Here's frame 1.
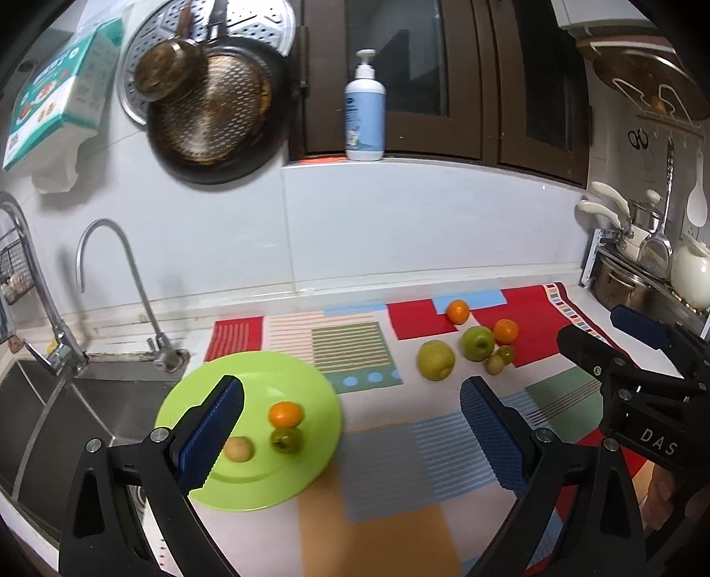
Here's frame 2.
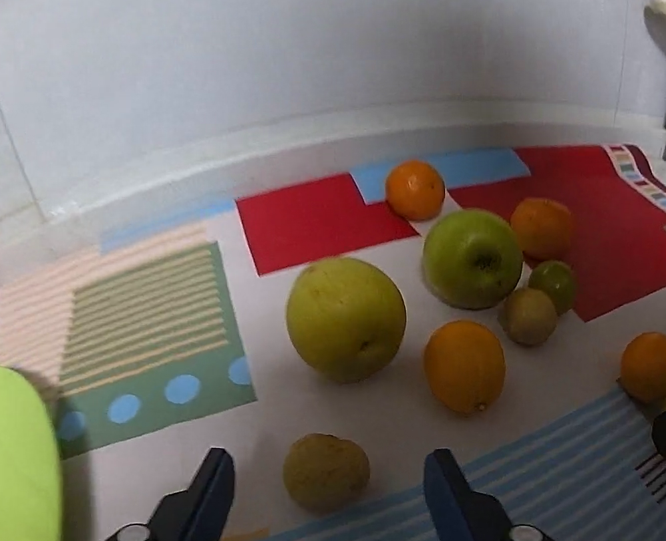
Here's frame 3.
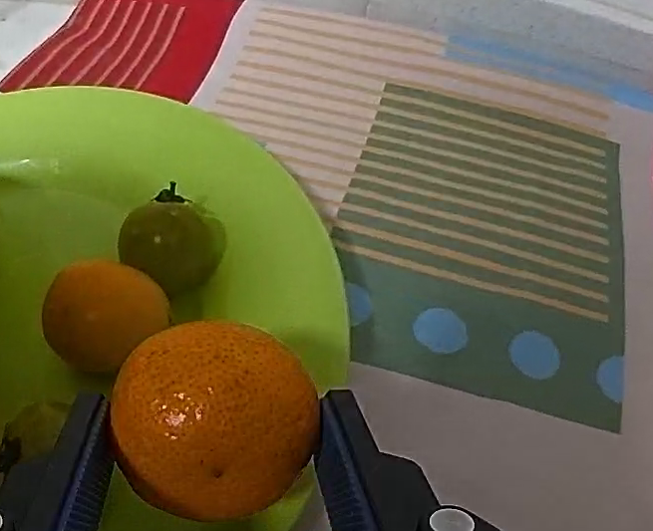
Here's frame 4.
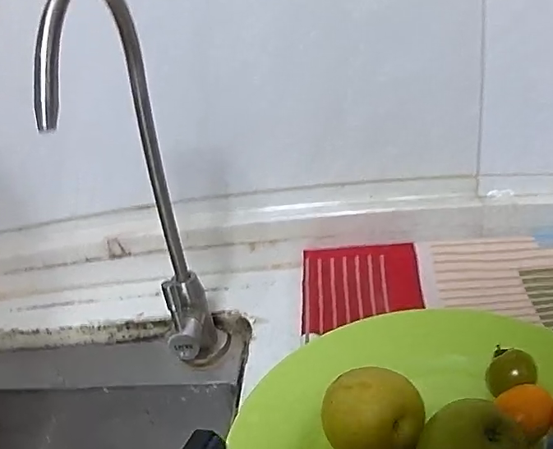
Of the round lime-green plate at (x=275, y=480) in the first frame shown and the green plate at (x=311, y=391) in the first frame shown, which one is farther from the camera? the green plate
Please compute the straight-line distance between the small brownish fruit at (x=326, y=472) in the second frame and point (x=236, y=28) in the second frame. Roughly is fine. approximately 27 cm
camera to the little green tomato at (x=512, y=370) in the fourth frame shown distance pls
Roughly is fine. approximately 23 cm
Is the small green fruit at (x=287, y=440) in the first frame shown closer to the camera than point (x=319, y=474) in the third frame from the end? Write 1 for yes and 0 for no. 0
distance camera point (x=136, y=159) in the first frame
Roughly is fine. approximately 28 cm
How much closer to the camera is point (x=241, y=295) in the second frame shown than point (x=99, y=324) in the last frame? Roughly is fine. 17 cm
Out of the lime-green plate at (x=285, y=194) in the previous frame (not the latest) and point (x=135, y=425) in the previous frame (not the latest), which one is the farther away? the lime-green plate at (x=285, y=194) in the previous frame (not the latest)
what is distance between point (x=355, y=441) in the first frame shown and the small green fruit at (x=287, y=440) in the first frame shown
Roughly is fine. approximately 7 cm
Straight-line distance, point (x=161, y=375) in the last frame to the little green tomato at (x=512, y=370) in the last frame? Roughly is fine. approximately 24 cm
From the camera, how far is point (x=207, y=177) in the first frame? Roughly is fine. approximately 31 cm
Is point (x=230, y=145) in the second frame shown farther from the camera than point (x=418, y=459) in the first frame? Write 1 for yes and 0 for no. 1
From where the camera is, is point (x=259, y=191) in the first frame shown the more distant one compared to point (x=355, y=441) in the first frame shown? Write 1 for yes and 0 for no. 1
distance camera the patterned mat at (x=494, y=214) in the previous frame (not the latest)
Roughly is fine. approximately 22 cm
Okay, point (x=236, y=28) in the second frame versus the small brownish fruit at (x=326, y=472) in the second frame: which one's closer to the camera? the small brownish fruit at (x=326, y=472) in the second frame
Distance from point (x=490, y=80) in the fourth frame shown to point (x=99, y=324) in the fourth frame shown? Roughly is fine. approximately 36 cm
